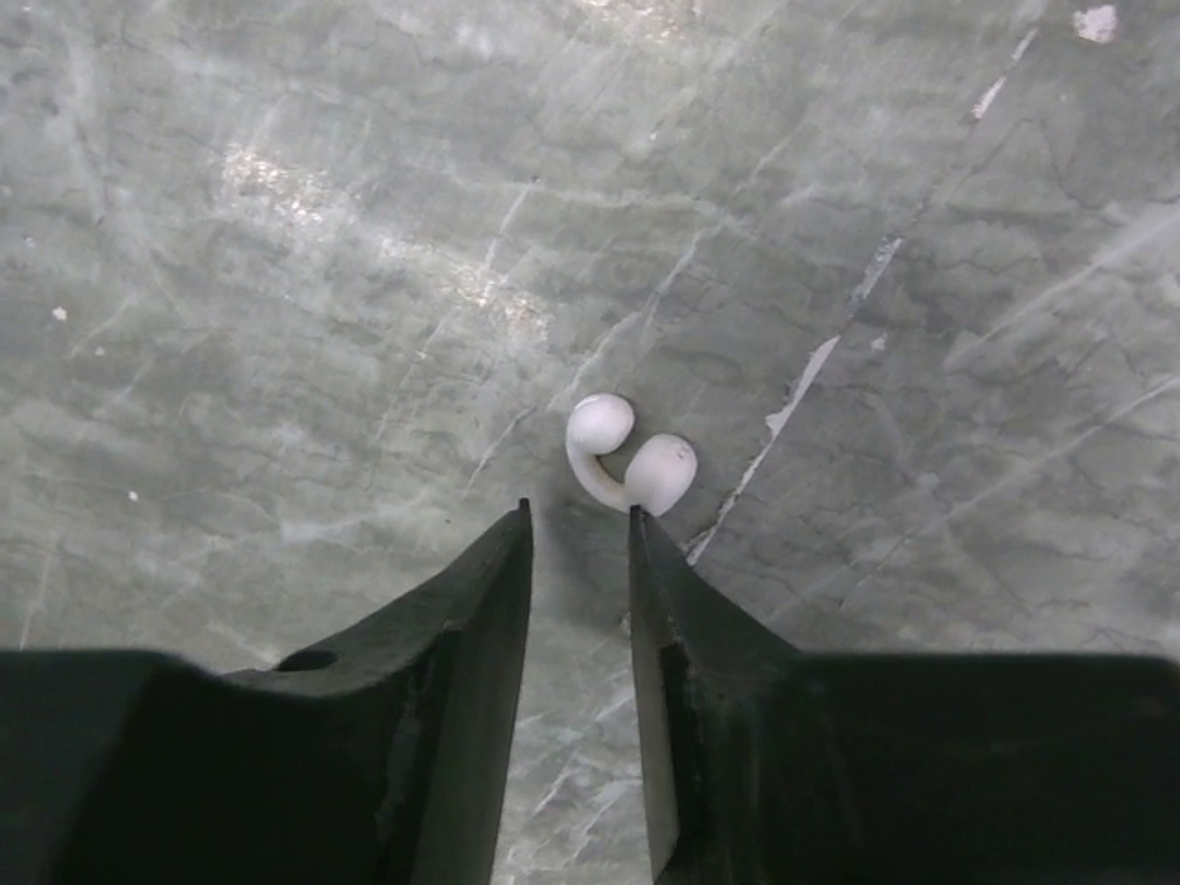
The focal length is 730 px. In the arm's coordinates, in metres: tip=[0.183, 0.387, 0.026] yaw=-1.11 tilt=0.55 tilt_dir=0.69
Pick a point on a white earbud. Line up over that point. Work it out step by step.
White earbud: at (660, 471)
Where the gripper would land: (587, 504)
Offset right in the picture ≈ 0.017 m
Offset up in the picture ≈ 0.011 m
Picture right, in the arm's axes = (cos(yaw), sin(yaw)) = (cos(-1.11), sin(-1.11)) = (0.445, -0.896)
Picture up, in the arm's axes = (-sin(yaw), cos(yaw)) = (0.896, 0.445)
Move = offset right * picture right + offset up * picture up = 0.017 * (0.445, -0.896) + 0.011 * (0.896, 0.445) = (0.017, -0.010) m
New position = tip + move = (0.183, 0.387) + (0.017, -0.010) = (0.200, 0.377) m
Length of the move = sqrt(0.017^2 + (-0.010)^2) = 0.01972 m
Already lined up (within 0.02 m)? 0.01972 < 0.02, so yes
